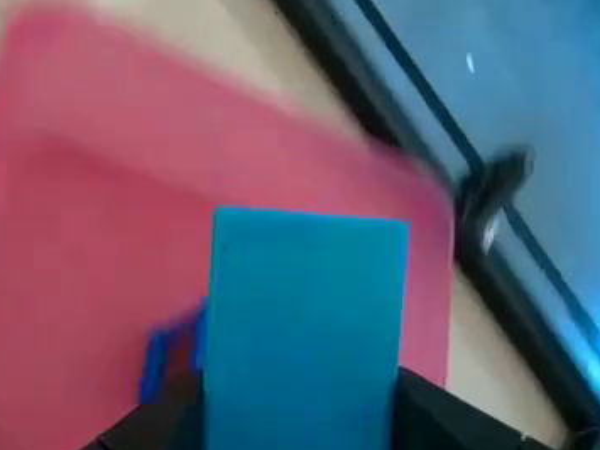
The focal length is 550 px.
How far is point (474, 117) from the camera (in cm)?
175.4
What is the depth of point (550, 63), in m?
2.03
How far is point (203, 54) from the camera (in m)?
0.28
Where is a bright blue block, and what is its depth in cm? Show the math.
Position in the image: (305, 305)
Endpoints: (204, 380), (391, 395)
Span in pixels = sqrt((391 - 204)^2 + (395 - 380)^2) = 188 px
Physical span ≈ 3.1 cm
Distance from the camera = focal length * physical span / span in pixels = 550 * 3.1 / 188 = 9.1 cm
